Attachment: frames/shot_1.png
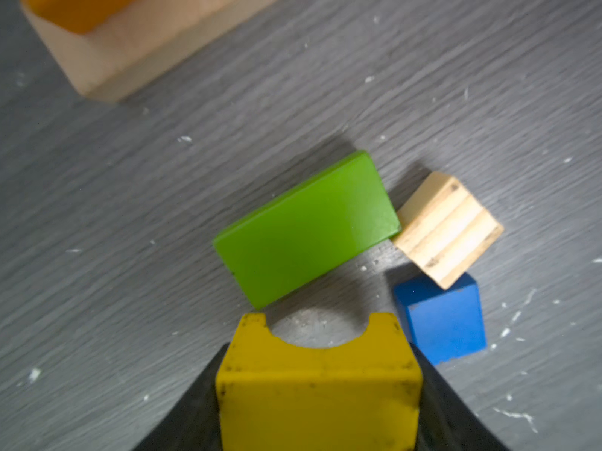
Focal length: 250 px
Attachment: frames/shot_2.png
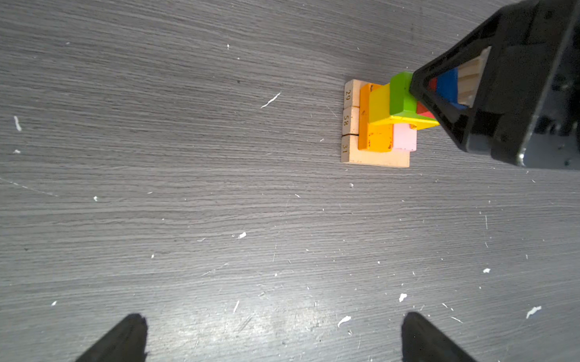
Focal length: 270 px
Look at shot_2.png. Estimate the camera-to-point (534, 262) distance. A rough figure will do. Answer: 0.39 m
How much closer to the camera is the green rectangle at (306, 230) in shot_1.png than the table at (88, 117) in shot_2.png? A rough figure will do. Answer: 0.10 m
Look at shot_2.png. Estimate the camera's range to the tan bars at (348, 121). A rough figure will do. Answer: 0.26 m
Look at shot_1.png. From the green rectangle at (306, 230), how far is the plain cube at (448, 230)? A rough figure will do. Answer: 0.05 m
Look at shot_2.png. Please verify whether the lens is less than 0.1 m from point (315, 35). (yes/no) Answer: No
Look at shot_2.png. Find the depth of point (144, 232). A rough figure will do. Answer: 0.20 m
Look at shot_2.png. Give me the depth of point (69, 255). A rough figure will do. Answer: 0.18 m
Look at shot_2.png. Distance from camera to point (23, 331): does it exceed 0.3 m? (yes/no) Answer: No
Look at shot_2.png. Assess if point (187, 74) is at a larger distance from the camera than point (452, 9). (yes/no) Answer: No
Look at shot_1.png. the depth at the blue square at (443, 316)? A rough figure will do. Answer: 0.10 m
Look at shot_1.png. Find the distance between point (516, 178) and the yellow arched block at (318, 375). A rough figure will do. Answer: 0.10 m
